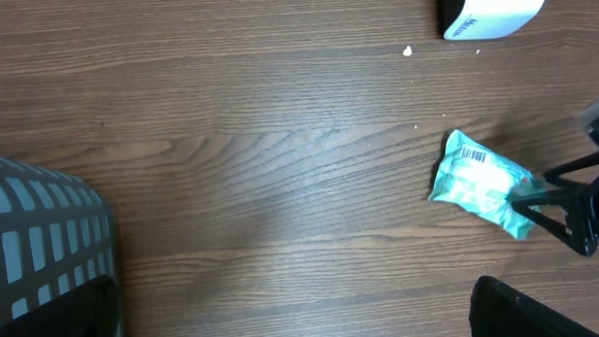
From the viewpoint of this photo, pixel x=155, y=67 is 362 millimeters away.
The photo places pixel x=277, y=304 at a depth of 369 millimeters.
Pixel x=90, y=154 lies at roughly 350 millimeters from the camera.
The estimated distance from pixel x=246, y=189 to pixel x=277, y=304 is 133 millimeters.
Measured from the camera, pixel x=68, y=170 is 347 millimeters away.
